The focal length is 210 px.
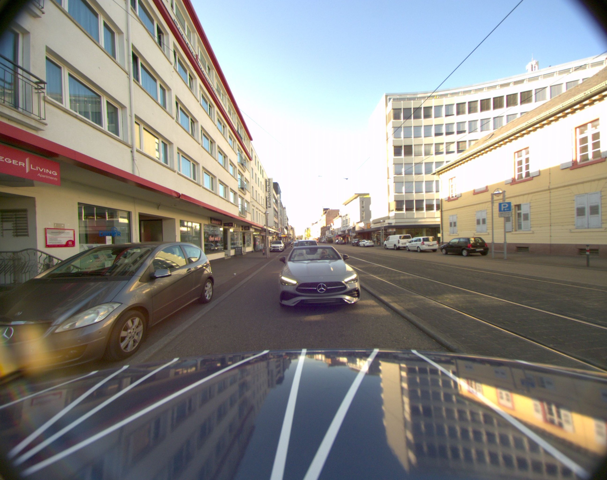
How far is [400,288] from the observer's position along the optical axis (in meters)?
6.73

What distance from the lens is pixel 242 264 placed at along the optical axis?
51.3ft

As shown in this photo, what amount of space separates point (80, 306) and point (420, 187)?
42.7m

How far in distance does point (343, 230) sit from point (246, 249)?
5374 cm

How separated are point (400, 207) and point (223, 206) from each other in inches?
1402

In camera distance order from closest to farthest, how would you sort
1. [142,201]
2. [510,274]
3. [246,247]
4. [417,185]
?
[142,201], [510,274], [246,247], [417,185]

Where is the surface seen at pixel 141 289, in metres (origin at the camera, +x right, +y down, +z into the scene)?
(-2.55, 0.73, 3.32)

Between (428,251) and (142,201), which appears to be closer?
(142,201)

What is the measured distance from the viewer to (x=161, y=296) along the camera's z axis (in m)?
3.60

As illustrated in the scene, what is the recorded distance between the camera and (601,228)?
38.2ft

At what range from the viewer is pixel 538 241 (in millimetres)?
14771

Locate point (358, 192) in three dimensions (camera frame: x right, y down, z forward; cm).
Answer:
(1572, -1433, 6182)

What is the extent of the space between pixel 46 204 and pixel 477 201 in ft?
88.2

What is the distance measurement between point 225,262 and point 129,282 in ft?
46.9

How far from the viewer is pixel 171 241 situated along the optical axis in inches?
440

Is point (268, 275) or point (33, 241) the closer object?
point (33, 241)

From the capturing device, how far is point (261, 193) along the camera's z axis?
3750 centimetres

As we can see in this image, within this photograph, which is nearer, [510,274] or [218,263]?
[510,274]

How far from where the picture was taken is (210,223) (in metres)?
15.3

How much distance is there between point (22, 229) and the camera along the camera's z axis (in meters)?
5.14

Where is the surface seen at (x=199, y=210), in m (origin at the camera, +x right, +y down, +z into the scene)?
(-5.68, -1.70, 11.47)

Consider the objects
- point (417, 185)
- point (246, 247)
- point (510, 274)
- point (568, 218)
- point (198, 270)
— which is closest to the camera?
point (198, 270)

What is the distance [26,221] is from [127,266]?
3.21 meters
